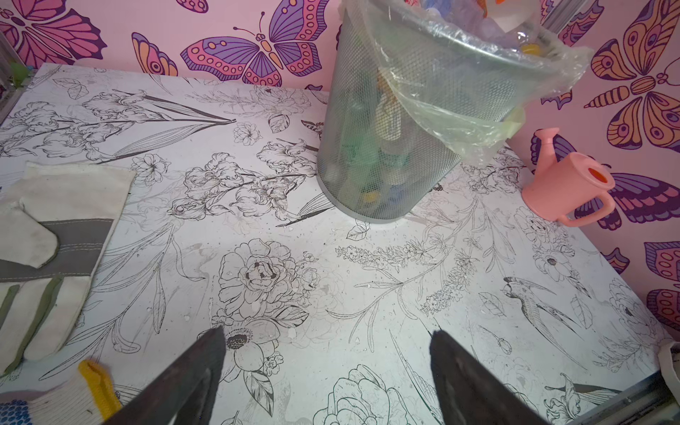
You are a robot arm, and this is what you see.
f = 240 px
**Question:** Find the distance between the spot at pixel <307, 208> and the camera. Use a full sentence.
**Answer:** Measured from the camera, the spot at pixel <307, 208> is 0.418 m away.

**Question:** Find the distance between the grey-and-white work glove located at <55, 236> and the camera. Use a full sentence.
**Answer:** Measured from the camera, the grey-and-white work glove located at <55, 236> is 0.291 m away.

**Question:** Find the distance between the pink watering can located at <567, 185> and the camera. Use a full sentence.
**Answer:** Measured from the camera, the pink watering can located at <567, 185> is 0.502 m away.

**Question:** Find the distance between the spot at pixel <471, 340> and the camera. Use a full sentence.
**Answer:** Measured from the camera, the spot at pixel <471, 340> is 0.357 m away.

